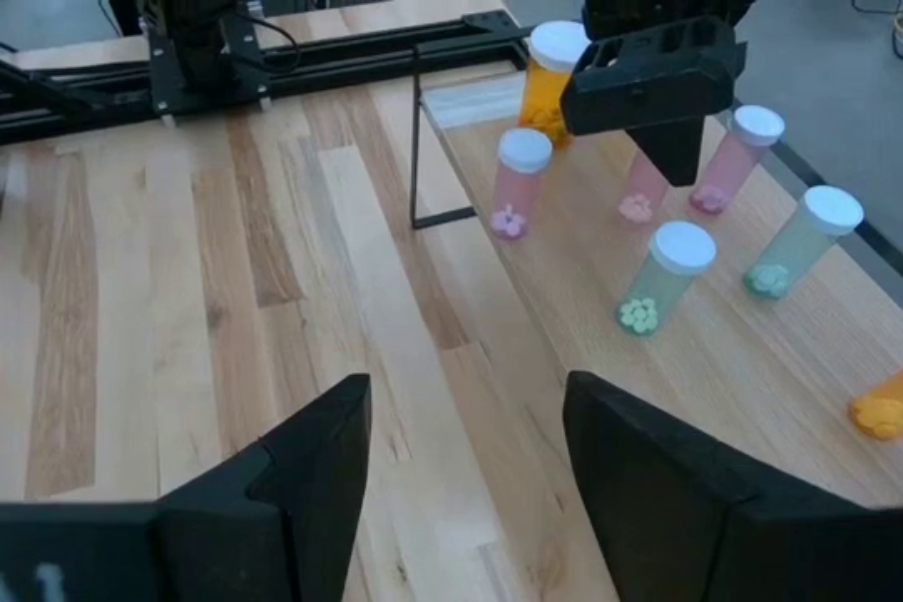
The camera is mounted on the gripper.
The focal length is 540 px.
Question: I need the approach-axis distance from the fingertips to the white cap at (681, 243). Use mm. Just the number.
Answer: 138

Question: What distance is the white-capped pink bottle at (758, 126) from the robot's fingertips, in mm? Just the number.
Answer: 274

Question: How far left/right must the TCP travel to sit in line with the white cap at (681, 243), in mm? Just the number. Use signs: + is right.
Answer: +105

